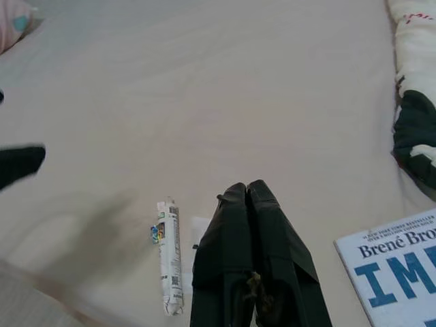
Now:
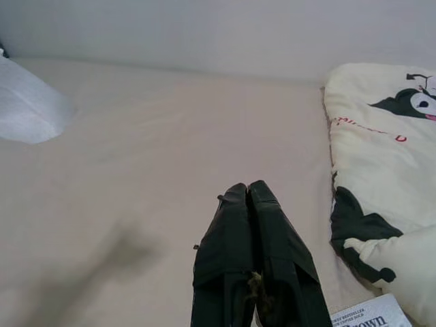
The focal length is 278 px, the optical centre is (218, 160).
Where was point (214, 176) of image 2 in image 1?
[257, 89]
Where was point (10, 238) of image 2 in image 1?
[56, 152]
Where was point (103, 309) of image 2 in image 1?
[149, 214]
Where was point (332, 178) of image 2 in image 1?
[396, 86]
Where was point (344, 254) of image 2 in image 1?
[409, 164]
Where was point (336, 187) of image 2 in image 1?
[402, 93]
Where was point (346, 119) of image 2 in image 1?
[420, 15]
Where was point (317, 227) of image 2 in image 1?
[376, 138]
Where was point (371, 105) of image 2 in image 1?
out of view
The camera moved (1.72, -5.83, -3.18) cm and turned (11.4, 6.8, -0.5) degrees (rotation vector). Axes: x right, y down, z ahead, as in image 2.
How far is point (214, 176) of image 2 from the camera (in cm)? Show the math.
Same point in image 1: (257, 89)
Lens distortion: small
Without the rotation = (257, 89) rotated by (-11.4, -6.8, 0.5) degrees = (223, 146)
Shift in y = 146 − 176 = -30 px
Pixels from centre = 146 − 160 = -14 px
Depth = (focal length × move down − pixels from centre × move ahead) ÷ shift = (278 × (-5.83) − (-14) × (-3.18)) ÷ (-30) = (-1620.74 − 44.52) ÷ (-30) = -1665.26 ÷ (-30) = 55.5 cm
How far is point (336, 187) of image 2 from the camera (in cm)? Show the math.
Same point in image 1: (402, 93)
Lens distortion: small
Without the rotation = (402, 93) rotated by (-11.4, -6.8, 0.5) degrees = (354, 153)
Shift in y = 153 − 187 = -34 px
Pixels from centre = 153 − 160 = -7 px
Depth = (focal length × move down − pixels from centre × move ahead) ÷ shift = (278 × (-5.83) − (-7) × (-3.18)) ÷ (-34) = (-1620.74 − 22.26) ÷ (-34) = -1643 ÷ (-34) = 48.3 cm
